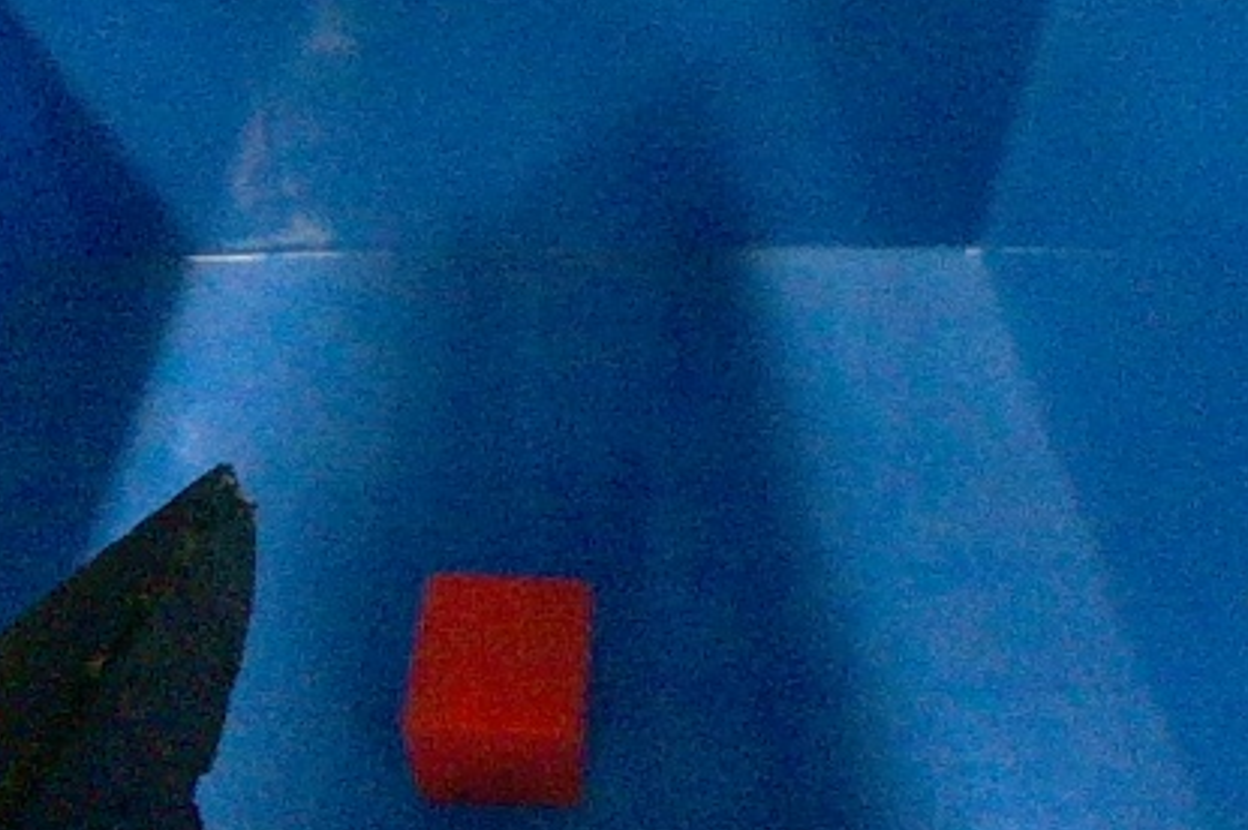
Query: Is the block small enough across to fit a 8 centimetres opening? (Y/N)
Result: Y
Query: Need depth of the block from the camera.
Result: 24.8 centimetres
